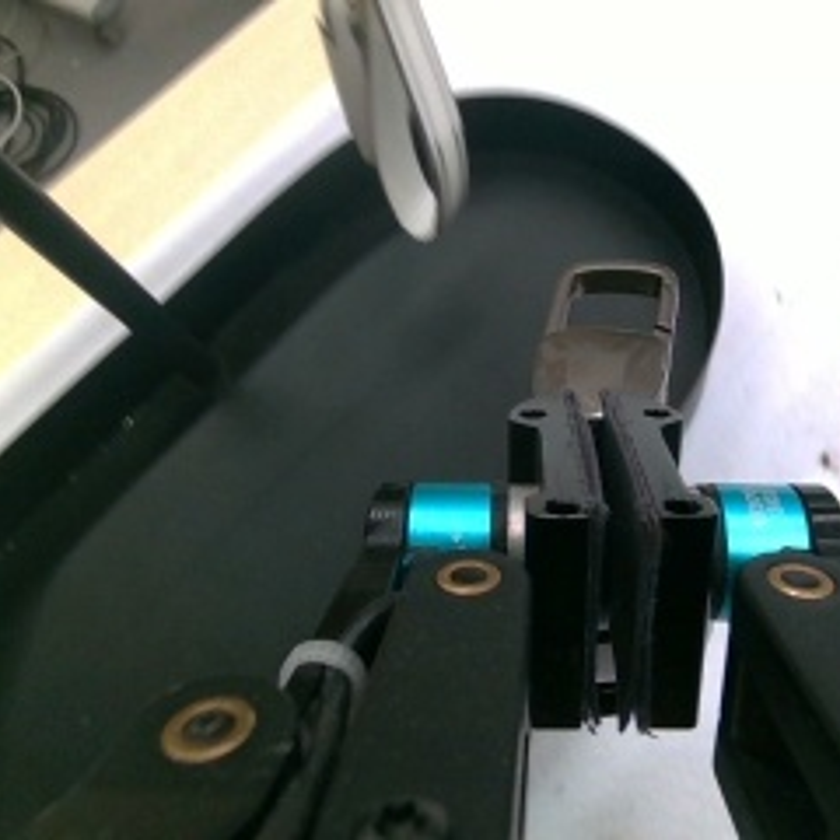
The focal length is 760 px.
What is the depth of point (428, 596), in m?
0.068
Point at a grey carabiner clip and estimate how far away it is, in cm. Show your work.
Pixel: (393, 89)
Edges: (351, 130), (449, 94)
Size in the image = √((449 - 351)² + (130 - 94)²) = 104 px
Real size ≈ 2.8 cm
Distance from the camera = focal length · real size / size in the image = 760 · 2.8 / 104 = 20.5 cm
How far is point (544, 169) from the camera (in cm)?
28.2
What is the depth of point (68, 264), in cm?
19.1
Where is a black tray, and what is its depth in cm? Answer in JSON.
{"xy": [124, 568], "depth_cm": 24.5}
